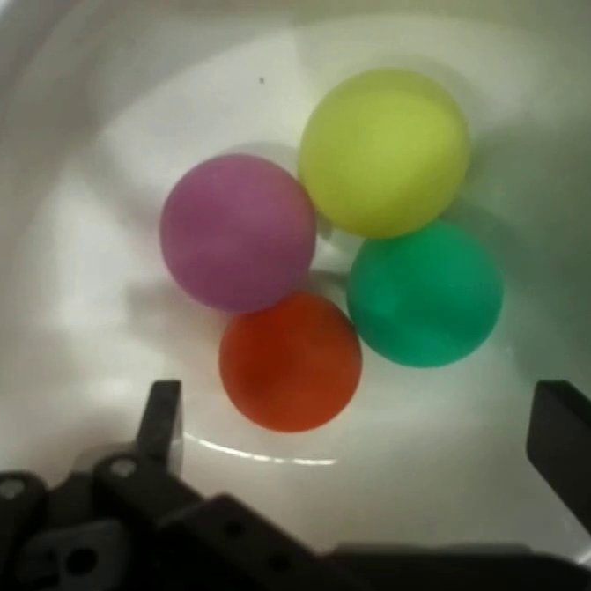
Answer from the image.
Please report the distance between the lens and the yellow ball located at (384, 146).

16 centimetres

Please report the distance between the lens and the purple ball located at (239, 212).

17 centimetres

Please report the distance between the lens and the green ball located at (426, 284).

17 centimetres

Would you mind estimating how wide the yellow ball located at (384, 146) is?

4 centimetres

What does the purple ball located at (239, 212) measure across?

4 centimetres

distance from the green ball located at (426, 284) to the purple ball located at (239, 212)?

5 centimetres

